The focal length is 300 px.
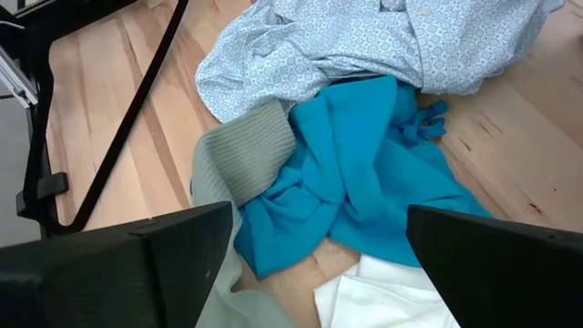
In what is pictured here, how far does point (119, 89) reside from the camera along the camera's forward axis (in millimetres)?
392

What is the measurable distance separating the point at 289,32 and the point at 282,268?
0.676 feet

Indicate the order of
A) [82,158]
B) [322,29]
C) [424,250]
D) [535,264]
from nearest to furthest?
[535,264] → [424,250] → [322,29] → [82,158]

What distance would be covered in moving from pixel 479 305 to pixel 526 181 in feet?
0.864

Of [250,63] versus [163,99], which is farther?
[163,99]

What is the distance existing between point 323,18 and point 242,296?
238 millimetres

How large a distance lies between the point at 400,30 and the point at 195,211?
0.169 meters

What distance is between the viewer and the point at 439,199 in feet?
0.757

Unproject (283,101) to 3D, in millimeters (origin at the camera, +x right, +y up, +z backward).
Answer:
(-8, 56, -258)

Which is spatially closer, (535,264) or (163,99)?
(535,264)

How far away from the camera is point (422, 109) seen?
0.307 metres

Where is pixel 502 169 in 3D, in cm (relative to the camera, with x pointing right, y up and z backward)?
(19.7, -0.4, -27.6)

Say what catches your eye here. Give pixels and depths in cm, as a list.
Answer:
- white cloth (387,296): 23.2 cm

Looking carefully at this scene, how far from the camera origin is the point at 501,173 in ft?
0.901

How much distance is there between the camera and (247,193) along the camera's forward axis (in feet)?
0.915

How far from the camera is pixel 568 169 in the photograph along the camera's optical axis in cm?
26.7

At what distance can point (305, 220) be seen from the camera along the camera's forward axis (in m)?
0.268

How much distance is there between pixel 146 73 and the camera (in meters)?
0.381
